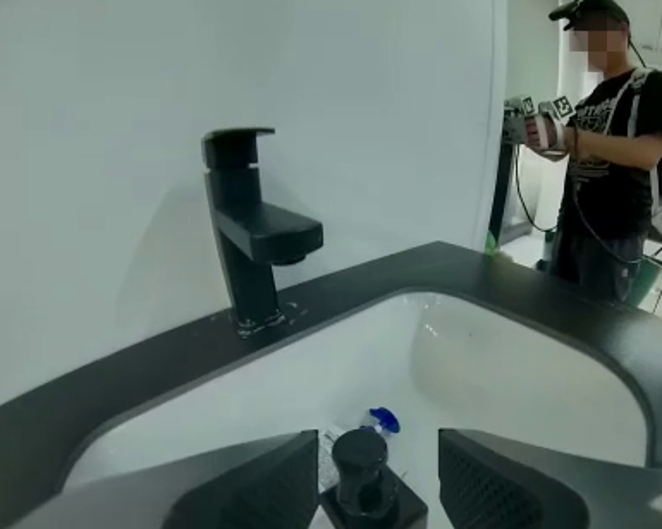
**What is the depth value of pixel (183, 325) in millimeters?**
273 mm.

**For pixel (594, 136) and pixel (272, 129), which is farther from the camera?**
Pixel (594, 136).

**From where the camera is, is pixel (176, 325) the more distant one compared to pixel (430, 495)?**
Yes.

**Tell me how far it is between pixel (594, 136) and pixel (305, 119). Measure in millimeters.**
772 mm.

**What's the range from the camera to pixel (305, 119) in millimeters?**
303 mm.

